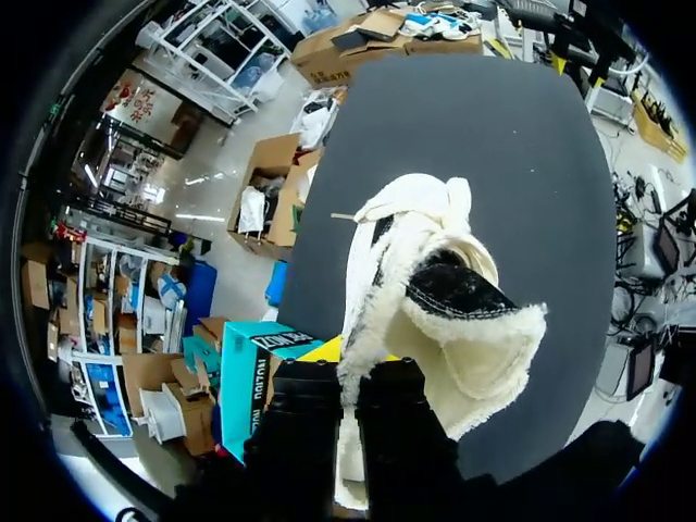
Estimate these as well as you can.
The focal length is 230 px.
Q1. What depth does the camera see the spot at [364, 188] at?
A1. 46.1 cm

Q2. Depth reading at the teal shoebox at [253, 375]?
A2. 43.5 cm

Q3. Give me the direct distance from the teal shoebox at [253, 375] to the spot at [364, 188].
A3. 47.9 cm

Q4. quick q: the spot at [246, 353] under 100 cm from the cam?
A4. Yep

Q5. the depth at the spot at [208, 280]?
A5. 188.2 cm

